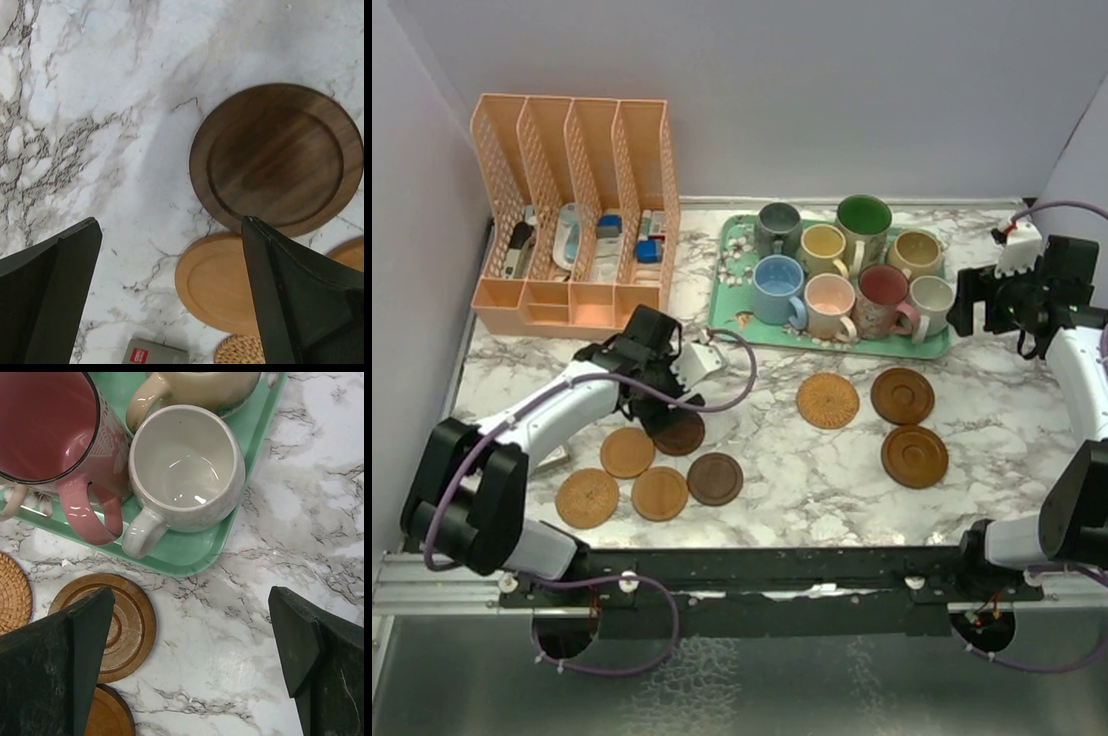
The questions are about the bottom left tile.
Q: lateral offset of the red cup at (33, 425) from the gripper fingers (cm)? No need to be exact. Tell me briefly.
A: Just about 12 cm to the left.
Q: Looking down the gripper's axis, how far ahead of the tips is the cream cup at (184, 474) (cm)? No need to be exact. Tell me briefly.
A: Around 17 cm forward.
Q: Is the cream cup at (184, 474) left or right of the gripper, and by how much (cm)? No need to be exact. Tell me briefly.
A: 1 cm to the left or so.
